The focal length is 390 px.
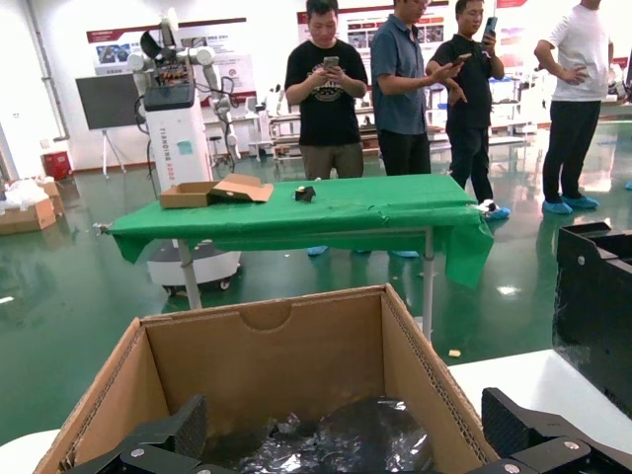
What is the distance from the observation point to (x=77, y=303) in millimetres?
2304

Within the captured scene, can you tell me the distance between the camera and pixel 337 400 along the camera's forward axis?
398 mm

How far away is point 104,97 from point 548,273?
19.050 feet

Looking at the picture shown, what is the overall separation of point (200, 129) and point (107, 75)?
4228mm

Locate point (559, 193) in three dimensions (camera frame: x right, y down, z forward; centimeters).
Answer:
(191.3, -32.9, 299.3)

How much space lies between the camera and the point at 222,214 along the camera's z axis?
129.5cm

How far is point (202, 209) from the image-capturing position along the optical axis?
1.382 metres

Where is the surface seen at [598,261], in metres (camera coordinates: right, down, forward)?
(0.298, 0.027, 0.401)

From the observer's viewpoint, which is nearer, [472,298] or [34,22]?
[472,298]

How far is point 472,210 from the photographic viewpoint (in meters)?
1.089

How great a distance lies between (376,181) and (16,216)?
151.53 inches

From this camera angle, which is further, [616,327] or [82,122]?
[82,122]

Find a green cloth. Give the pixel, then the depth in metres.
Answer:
[296, 216], 1.198 metres

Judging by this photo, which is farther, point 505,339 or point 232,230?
point 505,339

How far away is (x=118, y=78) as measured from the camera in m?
5.374

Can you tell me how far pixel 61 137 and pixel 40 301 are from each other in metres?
4.190

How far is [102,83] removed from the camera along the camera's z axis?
5.365m

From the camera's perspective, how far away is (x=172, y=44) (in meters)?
2.321
